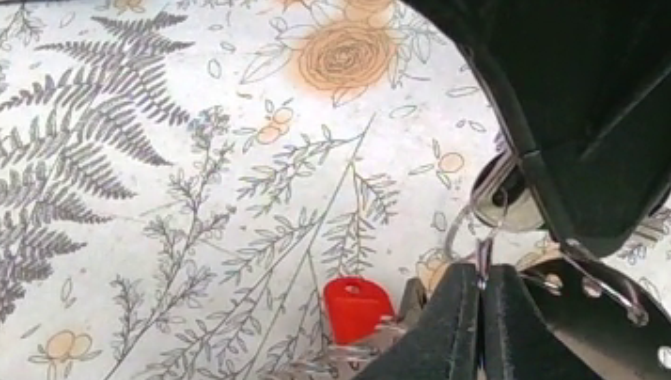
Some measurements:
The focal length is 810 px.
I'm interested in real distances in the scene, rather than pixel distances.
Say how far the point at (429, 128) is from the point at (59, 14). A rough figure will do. approximately 20 centimetres
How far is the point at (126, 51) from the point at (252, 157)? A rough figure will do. approximately 10 centimetres
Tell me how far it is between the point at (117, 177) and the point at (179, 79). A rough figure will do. approximately 5 centimetres
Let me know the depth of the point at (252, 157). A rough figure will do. approximately 33 centimetres
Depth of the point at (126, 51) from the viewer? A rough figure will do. approximately 39 centimetres
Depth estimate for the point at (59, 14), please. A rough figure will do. approximately 41 centimetres
